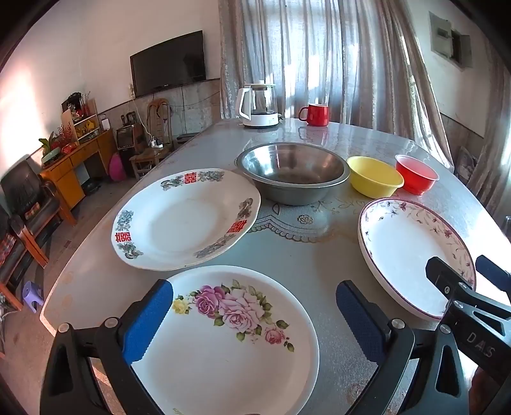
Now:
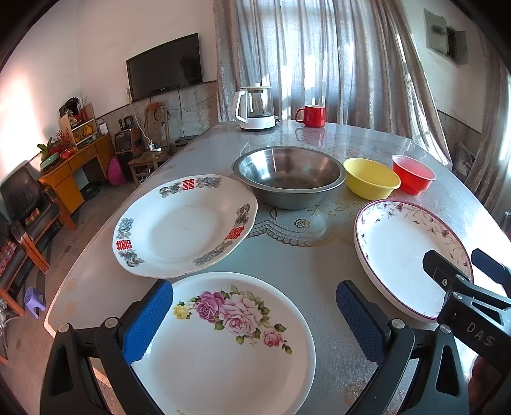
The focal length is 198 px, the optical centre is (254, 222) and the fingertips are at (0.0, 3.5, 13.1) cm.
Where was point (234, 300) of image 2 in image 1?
[235, 295]
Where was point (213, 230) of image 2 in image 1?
[215, 224]
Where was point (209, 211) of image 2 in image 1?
[211, 205]
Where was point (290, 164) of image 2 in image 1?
[293, 161]
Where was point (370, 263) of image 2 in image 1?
[374, 260]
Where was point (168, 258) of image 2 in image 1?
[167, 252]
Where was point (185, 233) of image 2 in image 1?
[185, 226]
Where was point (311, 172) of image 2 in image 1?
[315, 169]
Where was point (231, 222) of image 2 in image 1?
[233, 216]
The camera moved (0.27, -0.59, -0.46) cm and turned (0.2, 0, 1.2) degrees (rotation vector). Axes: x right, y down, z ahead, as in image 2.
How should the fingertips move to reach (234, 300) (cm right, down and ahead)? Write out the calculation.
In image 1: (235, 295)
Lens distortion: small
Corrected for the turn = (235, 295) rotated by (-0.2, 0, -1.2) degrees = (237, 296)
Shift in y = 296 − 300 = -4 px, too small to triangulate
Depth ≈ 17.3 cm
Right of the camera ≈ -1.8 cm
Down from the camera ≈ 7.2 cm
From the fingertips = (right, down, depth) − fingertips = (-1.8, 7.2, 17.3) − (0.0, 3.5, 13.1) = (-1.8, 3.7, 4.2) cm
If I closed now, would that point be between the fingertips? no
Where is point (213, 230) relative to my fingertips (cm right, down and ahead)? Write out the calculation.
In image 1: (215, 224)
Lens distortion: small
Corrected for the turn = (215, 224) rotated by (-0.2, 0, -1.2) degrees = (215, 226)
Shift in y = 226 − 230 = -4 px, too small to triangulate
Depth ≈ 25.5 cm
Right of the camera = (x − centre x) × depth ÷ focal length = (213 − 254) × 25.5 ÷ 198 = -5.3 cm
Down from the camera = (y − centre y) × depth ÷ focal length = (230 − 222) × 25.5 ÷ 198 = 1.0 cm
From the fingertips = (right, down, depth) − fingertips = (-5.3, 1.0, 25.5) − (0.0, 3.5, 13.1) = (-5.3, -2.5, 12.4) cm
If I closed now, would that point be between the fingertips? no
